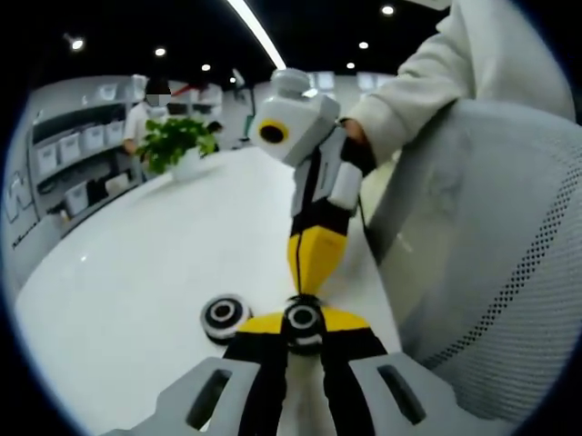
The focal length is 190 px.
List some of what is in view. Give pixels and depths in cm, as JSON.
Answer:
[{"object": "clamped wheel", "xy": [302, 319], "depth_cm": 11.9}]

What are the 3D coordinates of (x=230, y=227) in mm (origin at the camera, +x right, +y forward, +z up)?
(-105, 289, -7)

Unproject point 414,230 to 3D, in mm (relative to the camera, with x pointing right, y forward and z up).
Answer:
(121, 175, -8)

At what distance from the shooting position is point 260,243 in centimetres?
24.2

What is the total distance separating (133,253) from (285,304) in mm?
283

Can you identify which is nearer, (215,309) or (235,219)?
(215,309)

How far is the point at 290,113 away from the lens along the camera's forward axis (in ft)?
0.457

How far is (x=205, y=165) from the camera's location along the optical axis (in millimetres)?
1019

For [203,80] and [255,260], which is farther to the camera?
[203,80]

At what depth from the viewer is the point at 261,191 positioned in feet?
1.420

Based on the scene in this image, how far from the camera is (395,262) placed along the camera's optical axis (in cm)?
18.9

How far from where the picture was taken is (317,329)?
111 mm

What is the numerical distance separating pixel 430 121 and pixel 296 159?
0.574 ft

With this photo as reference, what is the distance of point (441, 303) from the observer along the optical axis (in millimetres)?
117

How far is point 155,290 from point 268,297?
13.9 centimetres

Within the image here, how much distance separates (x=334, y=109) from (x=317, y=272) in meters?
0.137

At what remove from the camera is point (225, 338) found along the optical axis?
4.38 inches

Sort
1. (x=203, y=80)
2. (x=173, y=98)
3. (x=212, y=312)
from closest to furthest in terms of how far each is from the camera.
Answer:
(x=212, y=312) → (x=173, y=98) → (x=203, y=80)
